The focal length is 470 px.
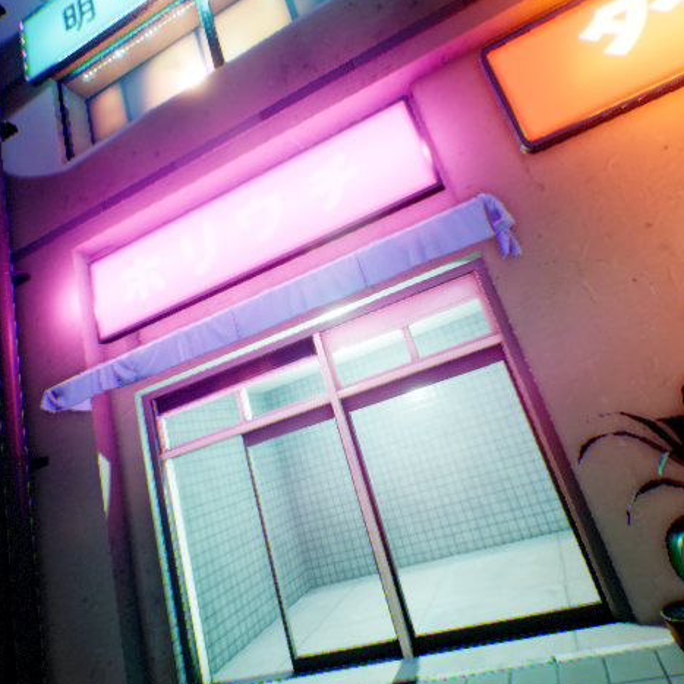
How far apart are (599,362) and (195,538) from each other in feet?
16.6

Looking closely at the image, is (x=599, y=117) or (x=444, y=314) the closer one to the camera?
(x=599, y=117)

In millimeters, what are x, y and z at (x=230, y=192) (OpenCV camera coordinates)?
(-1332, -1803, 5469)

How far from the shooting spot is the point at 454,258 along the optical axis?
15.1 feet

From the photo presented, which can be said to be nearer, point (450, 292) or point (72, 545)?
point (450, 292)

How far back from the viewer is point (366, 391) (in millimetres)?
5013

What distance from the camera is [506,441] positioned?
7183 mm

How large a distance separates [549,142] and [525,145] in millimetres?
222

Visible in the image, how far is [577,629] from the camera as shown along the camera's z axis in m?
4.09

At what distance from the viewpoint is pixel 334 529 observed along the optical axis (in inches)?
317

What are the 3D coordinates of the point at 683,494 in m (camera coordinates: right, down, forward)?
(2.67, 1.17, 3.79)

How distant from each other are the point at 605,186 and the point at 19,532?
7.12m

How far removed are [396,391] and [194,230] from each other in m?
3.09

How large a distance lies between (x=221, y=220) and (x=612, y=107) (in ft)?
13.7

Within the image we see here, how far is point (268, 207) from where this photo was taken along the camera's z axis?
5.25 m

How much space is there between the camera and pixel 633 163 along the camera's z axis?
408 cm

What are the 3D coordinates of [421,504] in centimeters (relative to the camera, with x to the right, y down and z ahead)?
(123, 248, 757)

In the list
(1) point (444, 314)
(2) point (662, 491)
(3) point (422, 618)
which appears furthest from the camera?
(1) point (444, 314)

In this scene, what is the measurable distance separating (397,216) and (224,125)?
2.43 metres

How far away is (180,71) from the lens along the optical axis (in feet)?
22.1

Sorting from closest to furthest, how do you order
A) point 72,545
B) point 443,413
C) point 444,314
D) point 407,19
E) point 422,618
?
point 407,19 → point 422,618 → point 72,545 → point 444,314 → point 443,413

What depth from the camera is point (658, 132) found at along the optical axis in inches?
158
